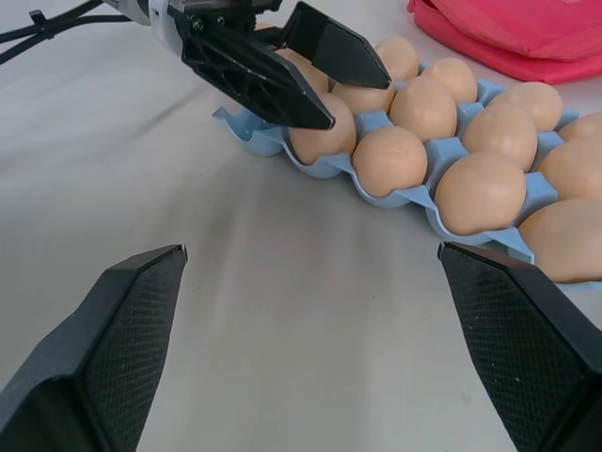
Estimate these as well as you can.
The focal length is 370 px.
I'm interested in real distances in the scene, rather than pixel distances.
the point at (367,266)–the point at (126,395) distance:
5.9 inches
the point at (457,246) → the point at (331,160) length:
4.5 inches
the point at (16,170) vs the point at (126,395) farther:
The point at (16,170)
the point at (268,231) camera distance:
8.3 inches
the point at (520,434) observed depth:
2.7 inches
